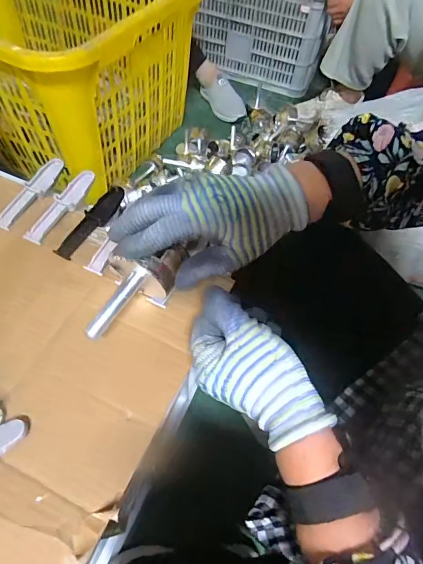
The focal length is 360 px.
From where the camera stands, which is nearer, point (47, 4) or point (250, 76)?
point (47, 4)

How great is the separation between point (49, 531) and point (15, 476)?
46 mm

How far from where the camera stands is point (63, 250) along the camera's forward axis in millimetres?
370

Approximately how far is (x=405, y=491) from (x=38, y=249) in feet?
1.293

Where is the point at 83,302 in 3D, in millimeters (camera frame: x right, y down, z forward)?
(-122, 19, 344)

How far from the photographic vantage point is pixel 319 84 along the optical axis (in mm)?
1504

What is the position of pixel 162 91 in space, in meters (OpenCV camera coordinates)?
(-0.134, -0.524, 0.996)

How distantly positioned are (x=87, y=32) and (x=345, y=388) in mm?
1347

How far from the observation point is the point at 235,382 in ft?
0.862

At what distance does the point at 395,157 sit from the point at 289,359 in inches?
7.43

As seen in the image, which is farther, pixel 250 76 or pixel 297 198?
pixel 250 76

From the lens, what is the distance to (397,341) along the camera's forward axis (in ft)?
1.293

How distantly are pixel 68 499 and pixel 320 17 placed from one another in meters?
1.448

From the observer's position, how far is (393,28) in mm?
874

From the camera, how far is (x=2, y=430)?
0.266 meters

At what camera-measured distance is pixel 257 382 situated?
26.0cm

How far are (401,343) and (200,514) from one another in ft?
0.880

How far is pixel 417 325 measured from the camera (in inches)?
15.47

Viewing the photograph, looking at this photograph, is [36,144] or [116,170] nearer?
[36,144]

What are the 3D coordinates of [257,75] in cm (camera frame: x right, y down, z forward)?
(17.7, -79.3, 139.1)

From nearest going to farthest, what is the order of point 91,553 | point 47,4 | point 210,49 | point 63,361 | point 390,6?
1. point 91,553
2. point 63,361
3. point 390,6
4. point 47,4
5. point 210,49

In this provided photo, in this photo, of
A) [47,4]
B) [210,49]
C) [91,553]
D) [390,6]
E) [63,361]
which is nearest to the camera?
[91,553]

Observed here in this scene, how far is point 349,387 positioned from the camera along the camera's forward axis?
0.403 metres
